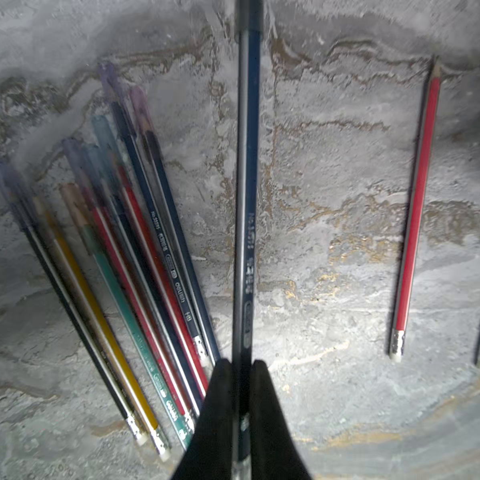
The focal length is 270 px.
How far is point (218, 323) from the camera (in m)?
0.177
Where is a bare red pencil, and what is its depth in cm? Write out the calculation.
Pixel: (430, 111)
Edge pixels: (394, 361), (436, 61)
Size in the image = sqrt((436 - 394)^2 + (361 - 61)^2) = 303 px
Real size: about 18.5 cm
Depth = focal length * real size / size in the image = 270 * 18.5 / 303 = 16.5 cm
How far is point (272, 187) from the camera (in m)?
0.178
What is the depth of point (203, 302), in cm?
17.6
